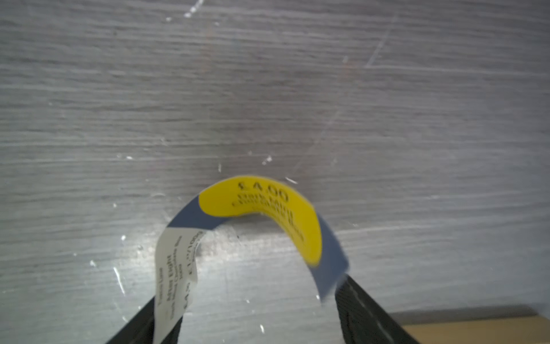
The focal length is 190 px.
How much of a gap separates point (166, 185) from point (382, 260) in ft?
0.456

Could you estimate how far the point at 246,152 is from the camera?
99 millimetres

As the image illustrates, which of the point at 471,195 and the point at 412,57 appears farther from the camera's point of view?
the point at 471,195

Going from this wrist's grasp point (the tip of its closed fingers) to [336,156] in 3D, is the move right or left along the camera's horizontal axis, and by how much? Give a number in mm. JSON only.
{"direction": "right", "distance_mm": 39}

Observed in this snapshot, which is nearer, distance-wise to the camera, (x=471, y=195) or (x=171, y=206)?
(x=171, y=206)

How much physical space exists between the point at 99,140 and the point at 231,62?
2.74 inches

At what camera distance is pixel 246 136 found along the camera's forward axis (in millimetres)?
97

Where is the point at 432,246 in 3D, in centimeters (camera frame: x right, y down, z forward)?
(11.3, 4.6, 12.9)

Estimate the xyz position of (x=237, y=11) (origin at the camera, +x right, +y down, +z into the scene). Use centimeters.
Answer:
(-1.2, -6.7, 8.5)

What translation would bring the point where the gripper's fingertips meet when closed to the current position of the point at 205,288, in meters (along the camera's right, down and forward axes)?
(-0.036, 0.013, 0.019)

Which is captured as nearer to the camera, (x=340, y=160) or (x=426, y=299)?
(x=340, y=160)

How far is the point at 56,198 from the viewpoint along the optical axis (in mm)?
92

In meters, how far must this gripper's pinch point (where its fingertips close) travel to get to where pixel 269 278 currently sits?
0.025

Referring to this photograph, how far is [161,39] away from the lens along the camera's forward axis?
83 mm

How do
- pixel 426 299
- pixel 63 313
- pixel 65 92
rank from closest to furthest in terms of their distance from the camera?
pixel 65 92, pixel 63 313, pixel 426 299

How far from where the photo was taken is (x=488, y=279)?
0.470ft

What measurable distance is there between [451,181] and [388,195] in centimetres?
4.2

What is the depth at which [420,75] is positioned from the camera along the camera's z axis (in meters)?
0.102

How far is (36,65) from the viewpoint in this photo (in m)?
0.080

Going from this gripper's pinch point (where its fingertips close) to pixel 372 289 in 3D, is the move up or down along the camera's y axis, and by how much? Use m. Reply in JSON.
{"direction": "down", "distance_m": 0.024}

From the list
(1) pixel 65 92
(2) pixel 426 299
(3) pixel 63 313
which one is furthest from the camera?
(2) pixel 426 299

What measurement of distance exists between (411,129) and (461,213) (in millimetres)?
69

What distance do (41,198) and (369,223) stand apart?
0.174 m

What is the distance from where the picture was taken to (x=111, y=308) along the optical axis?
0.110 metres

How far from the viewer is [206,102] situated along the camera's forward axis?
0.091 metres

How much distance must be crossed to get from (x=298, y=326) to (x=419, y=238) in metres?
0.098

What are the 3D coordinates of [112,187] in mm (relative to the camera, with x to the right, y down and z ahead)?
(-75, 6, 95)
